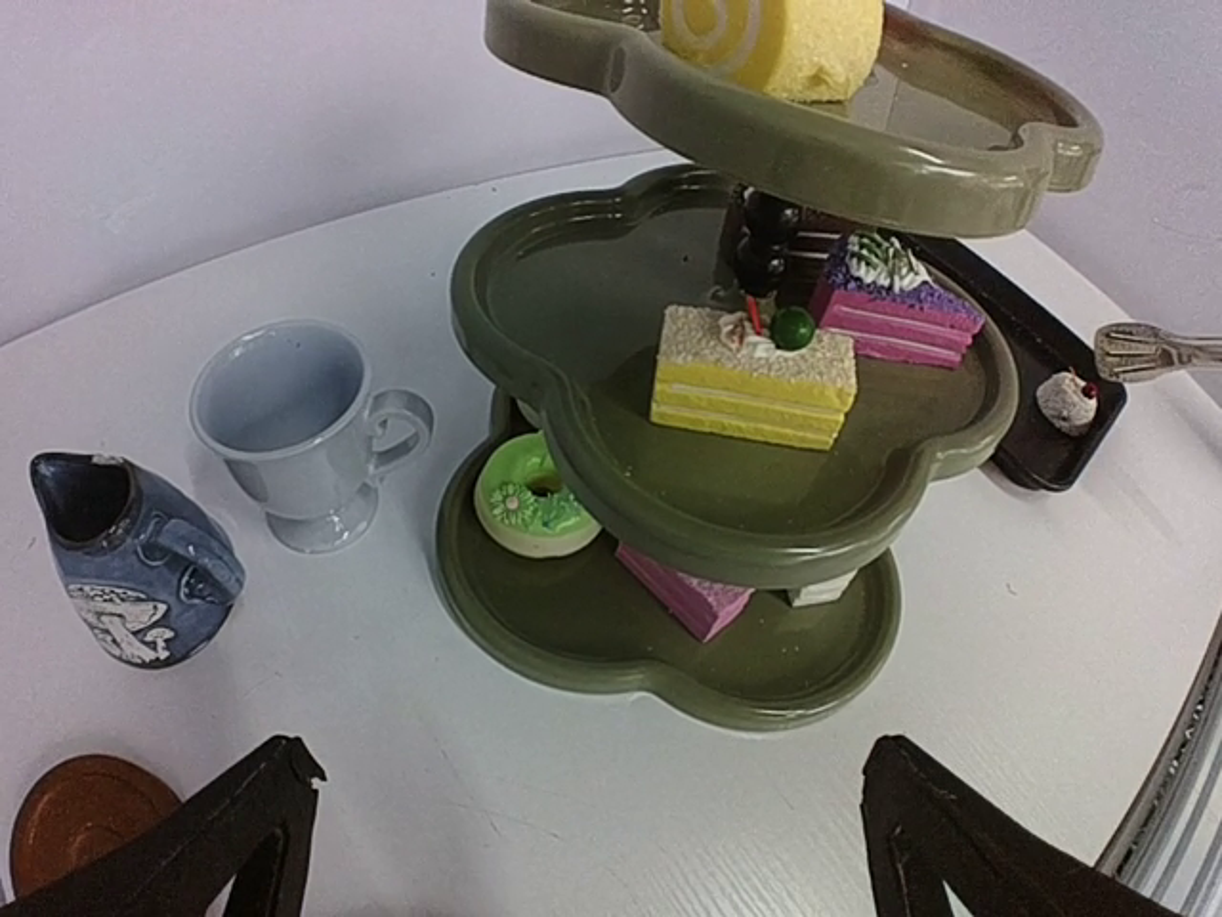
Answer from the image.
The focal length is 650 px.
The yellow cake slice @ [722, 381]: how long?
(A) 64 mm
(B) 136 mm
(A) 64 mm
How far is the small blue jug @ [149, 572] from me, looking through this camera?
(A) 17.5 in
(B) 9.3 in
(B) 9.3 in
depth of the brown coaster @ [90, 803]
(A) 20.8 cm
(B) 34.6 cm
(A) 20.8 cm
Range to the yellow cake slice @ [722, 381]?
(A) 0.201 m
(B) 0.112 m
(A) 0.201 m
